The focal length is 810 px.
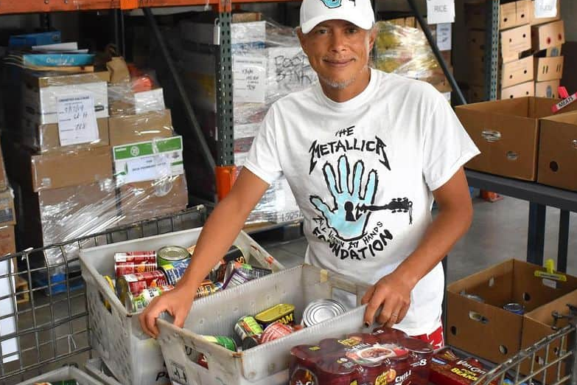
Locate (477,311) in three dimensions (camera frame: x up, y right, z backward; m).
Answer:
(-0.45, 0.71, -3.06)

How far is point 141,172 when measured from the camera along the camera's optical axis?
4579 millimetres

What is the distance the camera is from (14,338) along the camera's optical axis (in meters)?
1.85

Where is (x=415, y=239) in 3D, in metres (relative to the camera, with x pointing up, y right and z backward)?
(-0.12, 0.32, -2.02)

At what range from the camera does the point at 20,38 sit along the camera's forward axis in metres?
4.79

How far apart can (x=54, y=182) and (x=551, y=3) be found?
397 cm

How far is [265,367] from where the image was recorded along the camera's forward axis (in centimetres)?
142

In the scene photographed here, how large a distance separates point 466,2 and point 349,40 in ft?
18.4

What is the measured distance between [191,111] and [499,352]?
8.25 feet

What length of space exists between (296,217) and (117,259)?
3368mm

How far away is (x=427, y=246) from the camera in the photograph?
6.06 feet

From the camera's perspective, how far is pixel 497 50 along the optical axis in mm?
6256

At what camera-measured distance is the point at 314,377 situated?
1329 mm

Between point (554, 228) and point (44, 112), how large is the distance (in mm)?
3710

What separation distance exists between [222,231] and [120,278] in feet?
0.87

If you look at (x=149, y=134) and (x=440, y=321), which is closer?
(x=440, y=321)

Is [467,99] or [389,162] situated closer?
[389,162]

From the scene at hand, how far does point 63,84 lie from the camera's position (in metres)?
4.22

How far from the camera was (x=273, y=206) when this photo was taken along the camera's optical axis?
5117mm

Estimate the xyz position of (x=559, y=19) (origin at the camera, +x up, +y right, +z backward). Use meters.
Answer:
(1.51, 2.37, -7.16)

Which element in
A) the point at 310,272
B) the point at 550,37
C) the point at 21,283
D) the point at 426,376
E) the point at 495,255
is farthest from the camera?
the point at 550,37

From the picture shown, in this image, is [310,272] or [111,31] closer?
[310,272]

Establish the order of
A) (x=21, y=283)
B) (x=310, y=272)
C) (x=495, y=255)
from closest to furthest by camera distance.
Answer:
(x=310, y=272) → (x=21, y=283) → (x=495, y=255)
